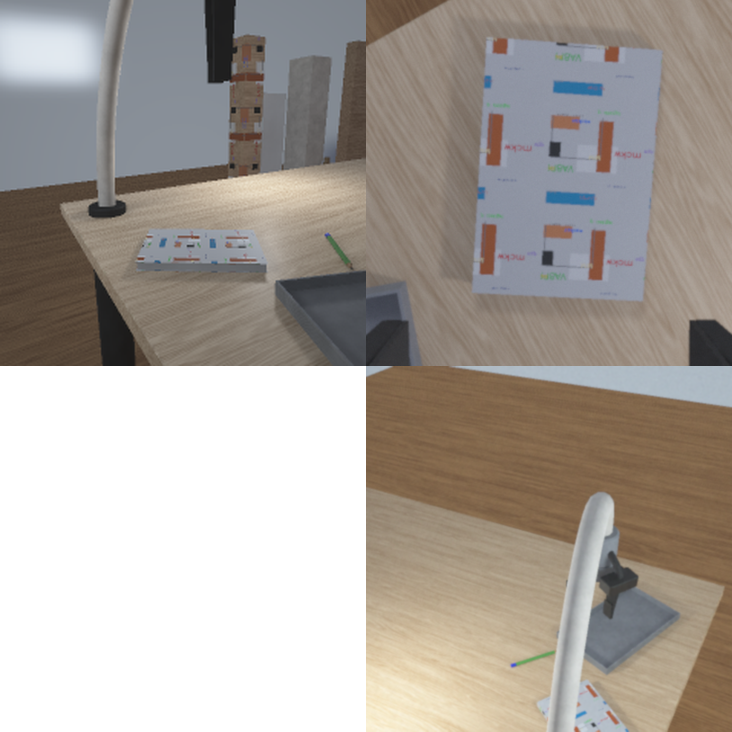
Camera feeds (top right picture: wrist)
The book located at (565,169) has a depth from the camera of 39cm.
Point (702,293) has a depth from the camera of 43cm.
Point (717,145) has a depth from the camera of 41cm.
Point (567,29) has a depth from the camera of 40cm.
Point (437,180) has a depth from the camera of 41cm.
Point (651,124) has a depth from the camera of 39cm.
